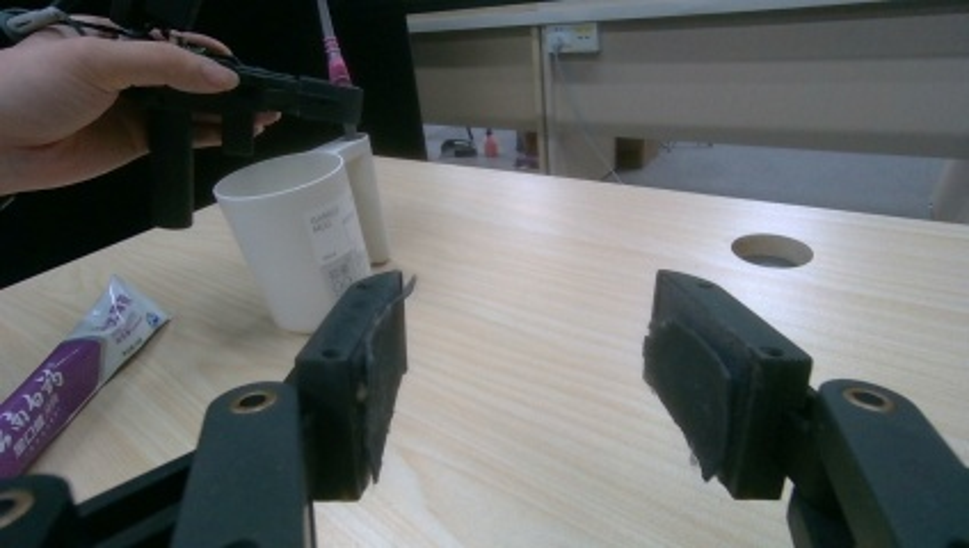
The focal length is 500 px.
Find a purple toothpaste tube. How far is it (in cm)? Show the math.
Location: (67, 371)
Endpoints: (43, 358), (91, 401)
Size in pixels = √((91 - 43)² + (401 - 358)²) = 64 px
Physical size ≈ 3.4 cm
Depth = focal length · physical size / size in pixels = 500 · 3.4 / 64 = 26.6 cm
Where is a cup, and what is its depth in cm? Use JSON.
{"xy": [300, 238], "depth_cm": 28.1}
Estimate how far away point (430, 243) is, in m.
0.41
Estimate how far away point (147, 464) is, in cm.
24.0
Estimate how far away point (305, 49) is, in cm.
137.9
